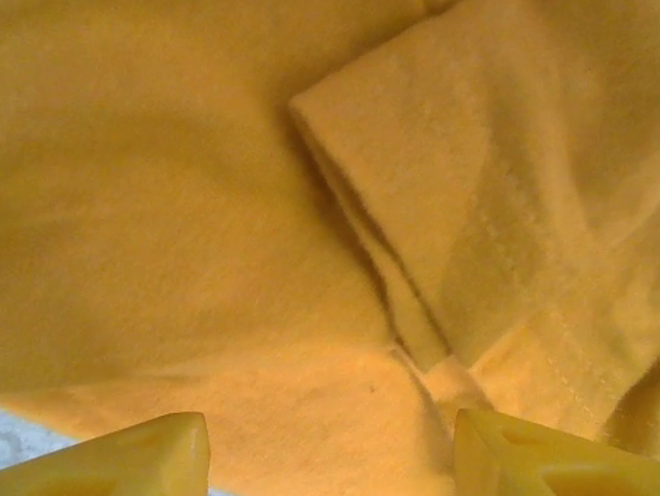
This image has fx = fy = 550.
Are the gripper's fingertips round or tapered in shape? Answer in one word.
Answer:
Tapered
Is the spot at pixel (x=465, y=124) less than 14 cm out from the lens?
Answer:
Yes.
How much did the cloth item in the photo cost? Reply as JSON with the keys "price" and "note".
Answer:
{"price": null, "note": "The photo doesn't show what the cloth item cost, so I can't tell."}
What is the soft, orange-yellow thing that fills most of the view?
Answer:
It is a piece of fabric that looks like a garment, such as a shirt.
